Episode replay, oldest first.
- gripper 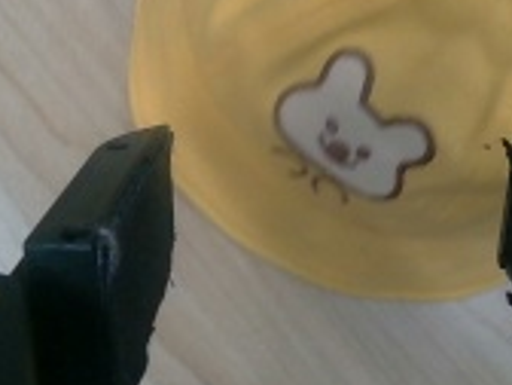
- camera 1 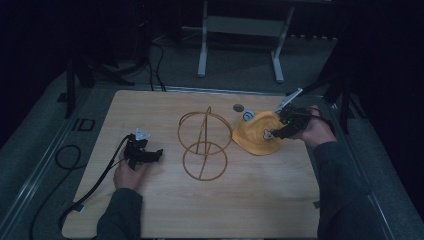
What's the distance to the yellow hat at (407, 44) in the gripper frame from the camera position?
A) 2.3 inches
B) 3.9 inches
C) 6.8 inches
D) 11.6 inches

C

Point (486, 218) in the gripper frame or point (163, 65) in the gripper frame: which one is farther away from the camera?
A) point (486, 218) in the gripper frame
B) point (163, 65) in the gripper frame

B

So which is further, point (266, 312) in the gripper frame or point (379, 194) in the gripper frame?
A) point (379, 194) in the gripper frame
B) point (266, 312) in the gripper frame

B

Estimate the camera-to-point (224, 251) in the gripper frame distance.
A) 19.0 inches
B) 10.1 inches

B

